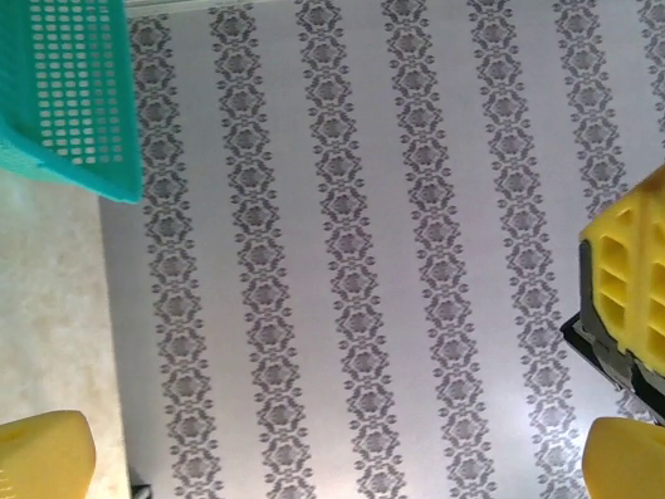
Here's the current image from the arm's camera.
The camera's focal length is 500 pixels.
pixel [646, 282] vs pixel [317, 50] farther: pixel [317, 50]
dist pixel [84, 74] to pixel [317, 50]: 35.9 cm
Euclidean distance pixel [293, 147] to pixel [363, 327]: 29.2 cm
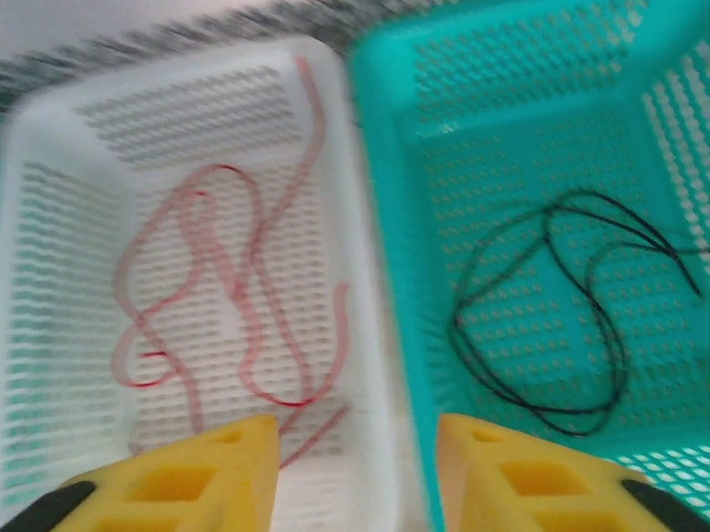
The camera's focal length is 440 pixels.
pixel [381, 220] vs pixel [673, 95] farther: pixel [673, 95]
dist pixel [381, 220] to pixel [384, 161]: 4.7 cm
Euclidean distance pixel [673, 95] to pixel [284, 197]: 32.0 cm
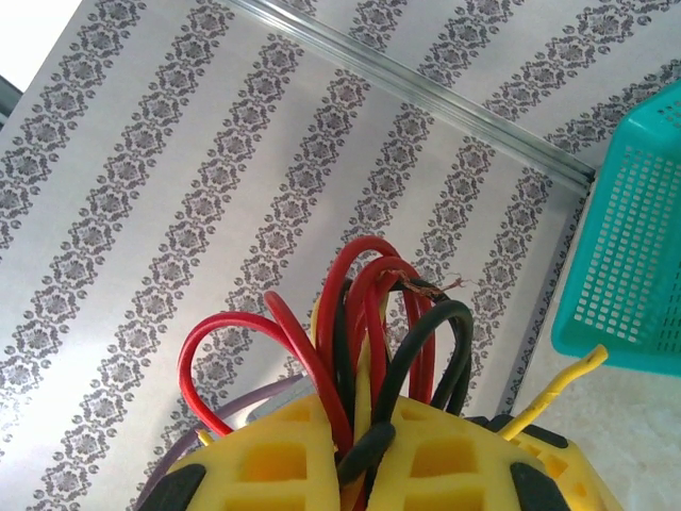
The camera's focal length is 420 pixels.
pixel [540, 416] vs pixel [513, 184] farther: pixel [513, 184]
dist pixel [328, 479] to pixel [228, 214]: 68.6 cm
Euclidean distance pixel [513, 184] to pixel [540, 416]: 42.3 cm
